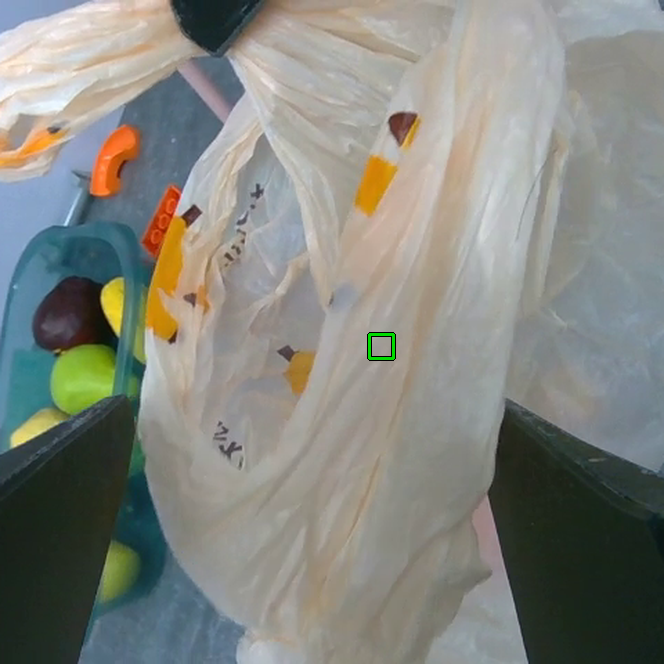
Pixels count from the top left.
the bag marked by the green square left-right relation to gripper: Right
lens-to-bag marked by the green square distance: 11.7 centimetres
